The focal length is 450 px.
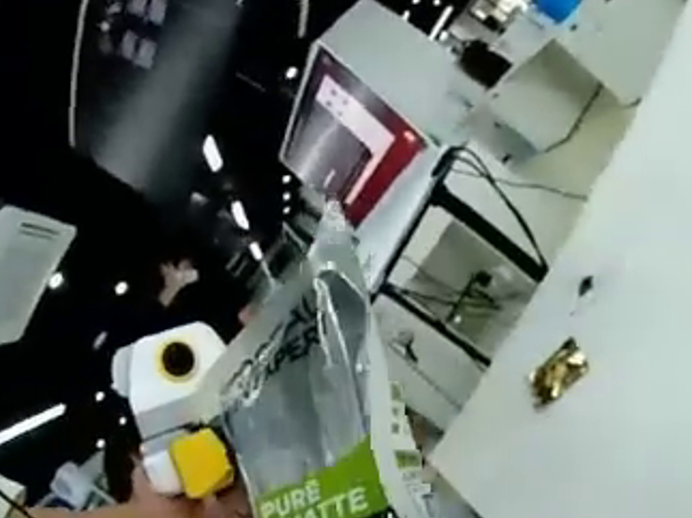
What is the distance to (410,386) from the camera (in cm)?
194.9

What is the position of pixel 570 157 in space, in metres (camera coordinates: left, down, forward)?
(-1.680, -0.837, 3.108)

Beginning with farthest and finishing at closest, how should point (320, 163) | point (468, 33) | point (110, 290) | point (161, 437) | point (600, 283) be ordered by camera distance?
point (468, 33)
point (110, 290)
point (320, 163)
point (600, 283)
point (161, 437)

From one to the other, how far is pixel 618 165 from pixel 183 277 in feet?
13.140

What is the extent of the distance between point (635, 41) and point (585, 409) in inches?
110.53

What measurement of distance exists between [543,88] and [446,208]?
3.285 meters

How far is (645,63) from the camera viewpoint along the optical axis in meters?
2.184

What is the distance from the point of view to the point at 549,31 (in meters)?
2.688

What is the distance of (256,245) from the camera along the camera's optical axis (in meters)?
4.097

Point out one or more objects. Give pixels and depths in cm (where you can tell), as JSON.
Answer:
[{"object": "stand", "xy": [450, 217]}, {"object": "small gold packet", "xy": [558, 369], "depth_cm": 36.2}]

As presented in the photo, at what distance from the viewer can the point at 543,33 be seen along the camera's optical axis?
9.262 ft

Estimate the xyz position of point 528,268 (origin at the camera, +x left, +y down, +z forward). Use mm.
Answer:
(-345, 10, 816)

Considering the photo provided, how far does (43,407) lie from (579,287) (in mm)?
4789

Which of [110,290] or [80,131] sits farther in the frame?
[110,290]

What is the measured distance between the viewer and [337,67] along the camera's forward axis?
24.31 inches

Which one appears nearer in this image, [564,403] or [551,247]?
[564,403]

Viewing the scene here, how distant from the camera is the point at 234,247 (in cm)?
409.8

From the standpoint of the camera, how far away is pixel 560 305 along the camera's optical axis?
1.445 ft
